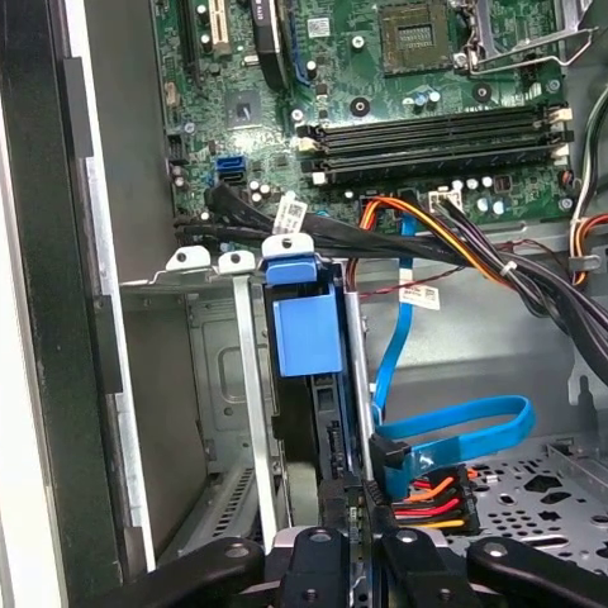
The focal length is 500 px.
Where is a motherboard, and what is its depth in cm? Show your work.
Position in the image: (332, 101)
Edges: (165, 112), (568, 112)
Span in the image = 568 - 165 = 403 px
Physical span: about 24.2 cm
Distance = focal length * physical span / span in the image = 500 * 24.2 / 403 = 30.0 cm
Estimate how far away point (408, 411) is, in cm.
33.5
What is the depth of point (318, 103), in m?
0.310
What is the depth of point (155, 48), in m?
0.312
